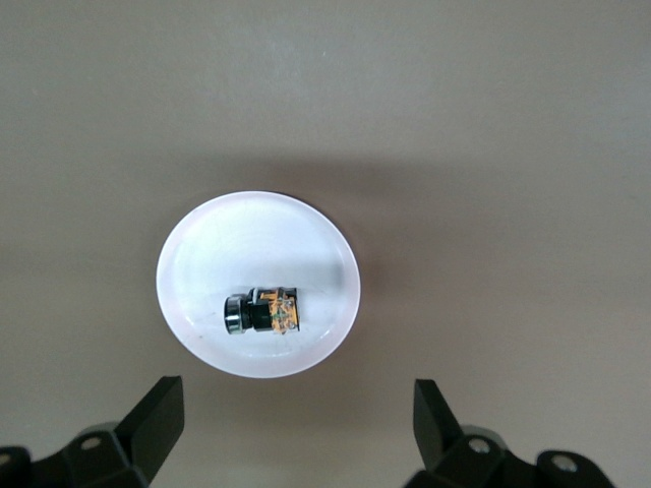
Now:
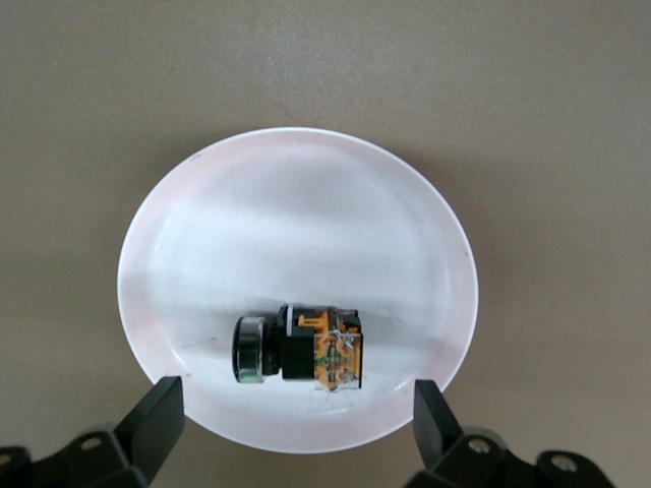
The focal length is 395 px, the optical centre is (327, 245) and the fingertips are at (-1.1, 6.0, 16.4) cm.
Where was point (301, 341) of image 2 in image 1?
[261, 307]
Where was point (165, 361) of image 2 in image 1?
[186, 328]
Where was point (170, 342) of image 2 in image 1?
[188, 317]
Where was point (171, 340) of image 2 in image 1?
[189, 315]
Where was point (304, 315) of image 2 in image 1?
[264, 293]
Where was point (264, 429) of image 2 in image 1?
[248, 363]
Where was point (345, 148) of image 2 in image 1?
[278, 200]
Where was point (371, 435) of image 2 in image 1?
[311, 362]
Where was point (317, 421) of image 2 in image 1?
[278, 355]
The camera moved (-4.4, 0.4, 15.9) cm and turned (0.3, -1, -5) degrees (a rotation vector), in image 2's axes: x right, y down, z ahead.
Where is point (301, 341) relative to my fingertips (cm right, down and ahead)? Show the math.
Same point in image 1: (261, 307)
Lens distortion: small
Corrected for the turn = (261, 307) rotated by (-0.3, 1, 5) degrees = (263, 303)
Disparity in x = 263 - 301 = -38 px
Pixels from centre = 263 - 327 = -64 px
Depth = (focal length * move right - pixels from centre * move ahead) / disparity = (395 * (-4.4) - (-64) * 15.9) / (-38) = (-1738 - (-1017.6)) / (-38) = -720.4 / (-38) = 19.0 cm
Right of the camera = (x - centre x) * depth / focal length = (301 - 327) * 19.0 / 395 = -1.3 cm
Down from the camera = (y - centre y) * depth / focal length = (341 - 245) * 19.0 / 395 = 4.6 cm
Offset = (right, down, depth) - fingertips = (-1.3, 4.6, 19.0) - (-1.1, 6.0, 16.4) = (-0.2, -1.4, 2.6) cm
Between the fingers? no
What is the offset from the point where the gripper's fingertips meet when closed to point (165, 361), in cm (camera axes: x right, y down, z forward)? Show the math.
Same point in image 1: (186, 328)
Lens distortion: small
Corrected for the turn = (186, 328) rotated by (-0.3, 1, 5) degrees = (187, 317)
Disparity in y = 317 - 361 = -44 px
Pixels from centre = 317 - 245 = 72 px
Depth = (focal length * move down - pixels from centre * move ahead) / disparity = (395 * 0.4 - 72 * 15.9) / (-44) = (158 - 1144.8) / (-44) = -986.8 / (-44) = 22.4 cm
Right of the camera ~ -9.3 cm
Down from the camera ~ 6.6 cm
Offset = (right, down, depth) - fingertips = (-9.3, 6.6, 22.4) - (-1.1, 6.0, 16.4) = (-8.2, 0.6, 6.0) cm
Between the fingers? no
